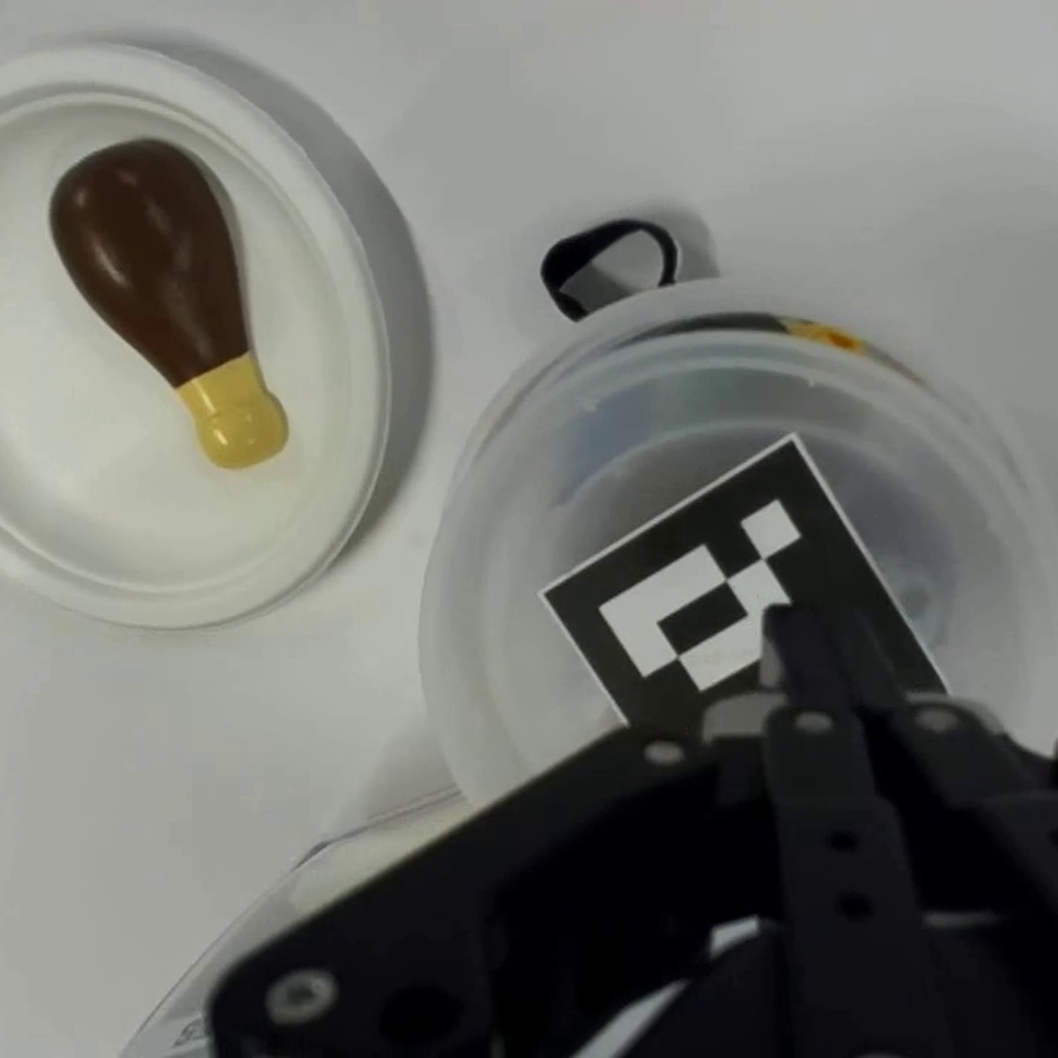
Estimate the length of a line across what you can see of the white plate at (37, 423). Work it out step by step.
Actual span: about 15.0 cm
Edges: (30, 57), (218, 621)
Span in pixels = sqrt((218 - 30)^2 + (621 - 57)^2) = 595 px
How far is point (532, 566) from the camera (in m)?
0.205
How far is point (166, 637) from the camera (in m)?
0.326
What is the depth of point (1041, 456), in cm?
26.3
